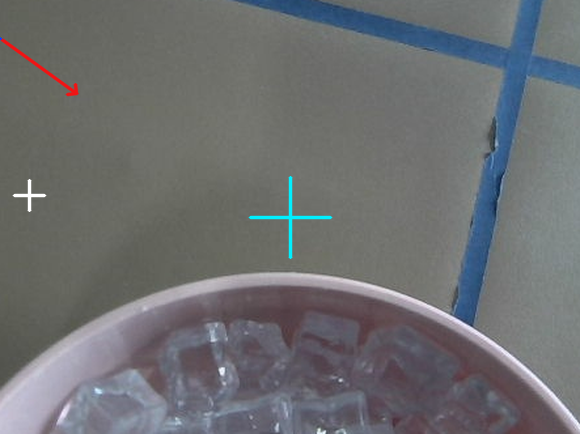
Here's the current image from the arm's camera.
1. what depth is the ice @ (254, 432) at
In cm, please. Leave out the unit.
20.3
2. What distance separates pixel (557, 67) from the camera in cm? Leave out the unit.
27.0
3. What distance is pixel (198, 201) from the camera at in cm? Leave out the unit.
26.5
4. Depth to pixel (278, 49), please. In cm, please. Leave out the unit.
27.1
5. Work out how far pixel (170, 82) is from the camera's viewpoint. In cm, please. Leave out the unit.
26.9
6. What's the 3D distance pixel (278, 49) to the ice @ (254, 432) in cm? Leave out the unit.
16.1
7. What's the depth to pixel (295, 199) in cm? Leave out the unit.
26.5
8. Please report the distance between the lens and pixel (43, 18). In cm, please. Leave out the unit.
27.2
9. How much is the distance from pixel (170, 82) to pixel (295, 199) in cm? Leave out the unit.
7.6
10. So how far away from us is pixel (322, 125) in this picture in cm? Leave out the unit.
26.8
